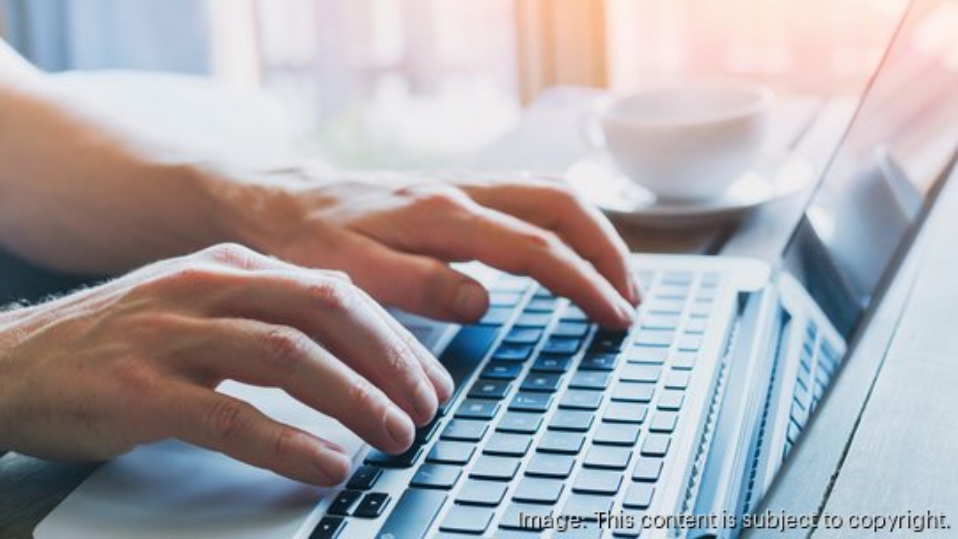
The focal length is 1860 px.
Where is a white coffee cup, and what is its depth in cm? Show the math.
Pixel: (687, 135)
Edge pixels: (604, 146), (765, 123)
Span in the image = √((765 − 604)² + (146 − 123)²) = 163 px
True span ≈ 9.9 cm
Depth = focal length × true span ÷ span in the image = 1860 × 9.9 ÷ 163 = 113.0 cm
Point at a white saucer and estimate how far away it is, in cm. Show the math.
Pixel: (687, 213)
Edge pixels: (577, 190), (811, 181)
Span in the image = √((811 − 577)² + (190 − 181)²) = 234 px
True span ≈ 14.6 cm
Depth = focal length × true span ÷ span in the image = 1860 × 14.6 ÷ 234 = 116.1 cm
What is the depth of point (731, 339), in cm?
92.7
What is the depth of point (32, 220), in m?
1.09
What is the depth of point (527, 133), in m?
1.36
